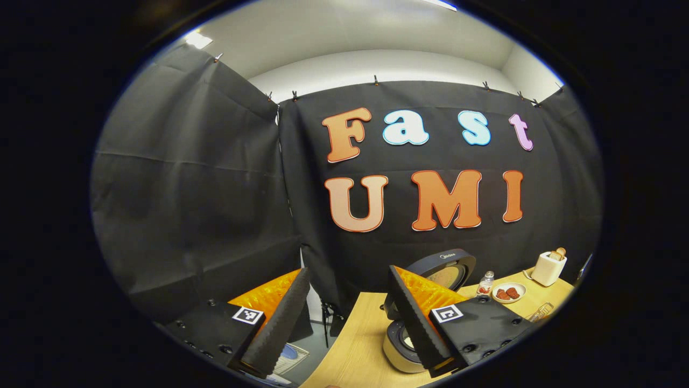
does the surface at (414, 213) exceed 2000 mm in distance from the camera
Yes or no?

no

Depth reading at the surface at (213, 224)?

Depth: 447 mm.

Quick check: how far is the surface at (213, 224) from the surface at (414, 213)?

They're about 829 mm apart.

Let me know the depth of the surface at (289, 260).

813 mm, roughly.

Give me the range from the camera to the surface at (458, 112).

684 mm, roughly.

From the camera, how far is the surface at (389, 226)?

I'd estimate 801 mm.

